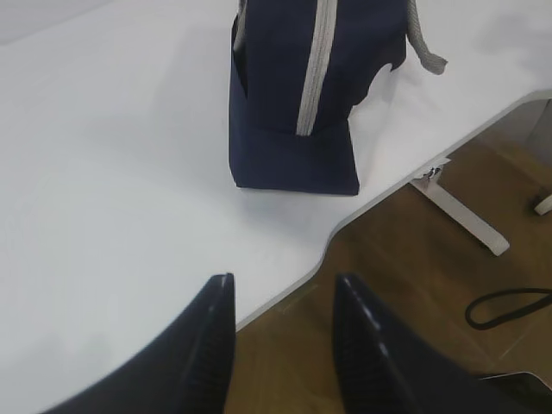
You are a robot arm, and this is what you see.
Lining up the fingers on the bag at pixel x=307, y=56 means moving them 2.1 cm right and 5.3 cm up.
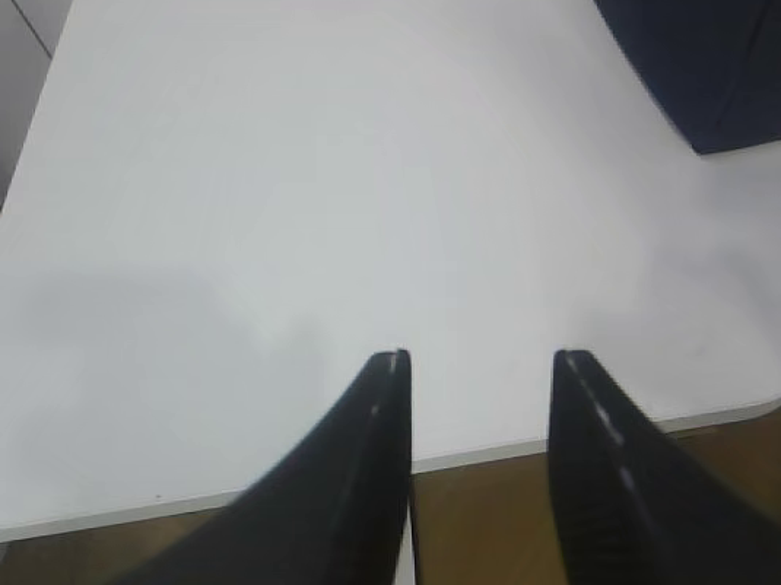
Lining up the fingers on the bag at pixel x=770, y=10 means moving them 14.1 cm right and 3.9 cm up.
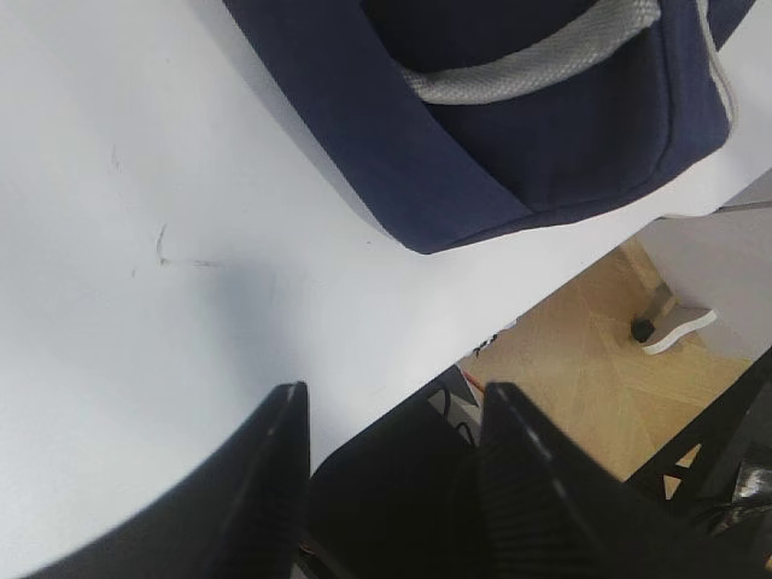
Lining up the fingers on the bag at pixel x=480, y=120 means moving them 3.2 cm right and 4.6 cm up.
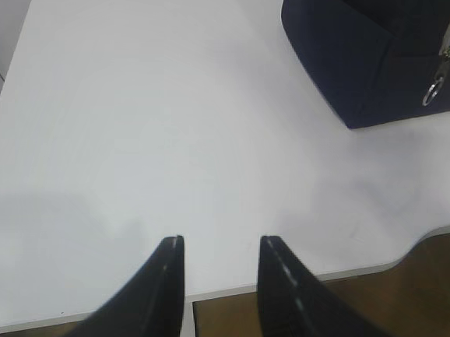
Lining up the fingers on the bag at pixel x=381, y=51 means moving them 14.4 cm right and 4.2 cm up.
